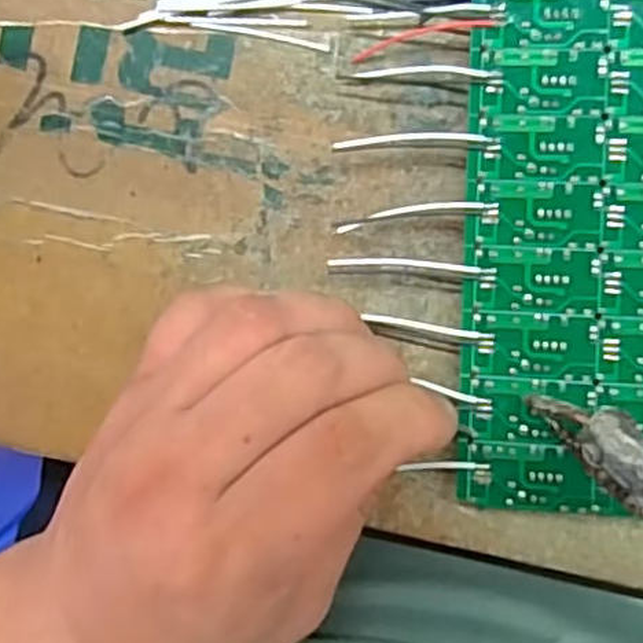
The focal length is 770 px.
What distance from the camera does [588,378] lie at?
0.225 metres

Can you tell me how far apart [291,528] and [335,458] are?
0.060 feet

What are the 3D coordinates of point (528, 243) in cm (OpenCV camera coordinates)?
(6.2, -2.3, 22.3)

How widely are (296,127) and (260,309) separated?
2.65 inches

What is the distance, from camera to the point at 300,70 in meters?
0.237

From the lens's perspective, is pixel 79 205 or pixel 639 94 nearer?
pixel 639 94

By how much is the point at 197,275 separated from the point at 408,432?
0.092 m

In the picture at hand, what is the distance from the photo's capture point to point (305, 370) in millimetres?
196

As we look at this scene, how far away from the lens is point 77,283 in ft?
0.850

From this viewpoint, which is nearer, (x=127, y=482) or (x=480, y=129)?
(x=127, y=482)

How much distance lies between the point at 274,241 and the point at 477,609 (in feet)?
0.466

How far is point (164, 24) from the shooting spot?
0.789ft

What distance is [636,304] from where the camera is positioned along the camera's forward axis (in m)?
0.219

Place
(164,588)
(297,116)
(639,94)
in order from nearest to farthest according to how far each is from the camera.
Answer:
1. (164,588)
2. (639,94)
3. (297,116)

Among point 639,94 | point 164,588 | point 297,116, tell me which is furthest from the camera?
point 297,116

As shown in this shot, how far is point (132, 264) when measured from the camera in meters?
0.255

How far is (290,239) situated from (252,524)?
0.094 meters

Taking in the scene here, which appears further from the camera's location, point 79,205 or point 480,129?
point 79,205

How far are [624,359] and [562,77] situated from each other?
0.085 meters

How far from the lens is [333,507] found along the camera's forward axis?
19.0cm

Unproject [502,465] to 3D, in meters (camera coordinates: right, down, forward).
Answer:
(0.055, 0.042, 0.234)

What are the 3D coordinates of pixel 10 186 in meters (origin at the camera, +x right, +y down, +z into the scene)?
(-0.102, -0.046, 0.258)

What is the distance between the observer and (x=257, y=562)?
18.7 cm
